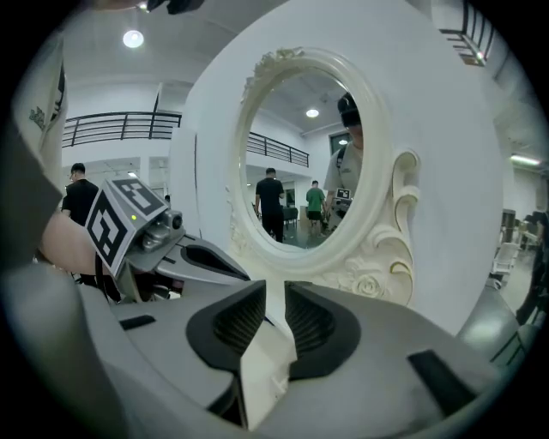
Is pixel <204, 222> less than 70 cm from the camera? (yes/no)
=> No
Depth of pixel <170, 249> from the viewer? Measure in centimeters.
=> Around 12 cm.
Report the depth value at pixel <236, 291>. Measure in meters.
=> The depth is 0.08 m.
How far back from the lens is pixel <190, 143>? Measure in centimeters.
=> 109 cm or so.
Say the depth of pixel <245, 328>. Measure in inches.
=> Pixel <245, 328> sits about 3 in away.
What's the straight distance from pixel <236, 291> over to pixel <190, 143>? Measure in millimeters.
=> ~1528 mm
